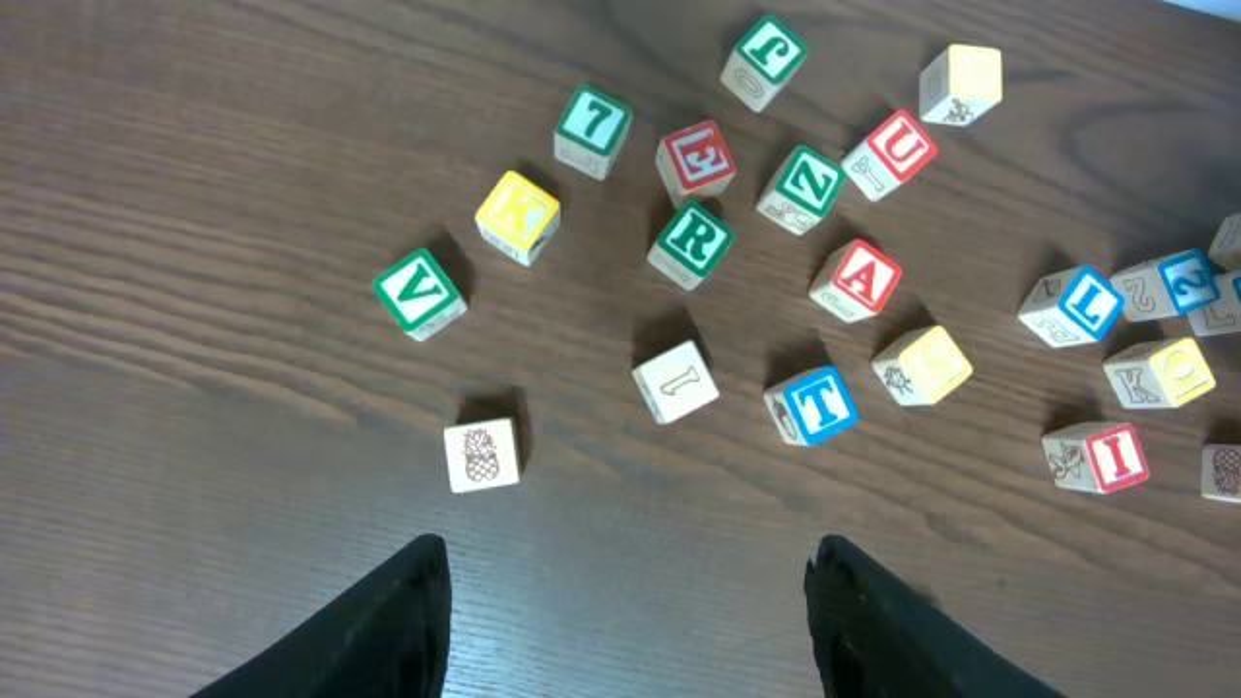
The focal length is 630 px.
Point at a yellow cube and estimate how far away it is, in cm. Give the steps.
Position in the image: (518, 214)
Edge pixels: (488, 196), (548, 239)
Size in pixels = √((548 - 488)² + (239 - 196)²) = 74 px
Real size ≈ 3.4 cm
Distance = focal length · real size / size in pixels = 630 · 3.4 / 74 = 28.9 cm
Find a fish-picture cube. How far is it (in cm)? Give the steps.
Position in the image: (419, 297)
Edge pixels: (396, 264), (441, 326)
Size in pixels = √((441 - 396)² + (326 - 264)²) = 77 px
Real size ≈ 3.5 cm
Distance = focal length · real size / size in pixels = 630 · 3.5 / 77 = 28.6 cm
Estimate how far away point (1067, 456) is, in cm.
33.3
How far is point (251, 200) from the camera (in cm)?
31.6
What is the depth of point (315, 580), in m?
0.299
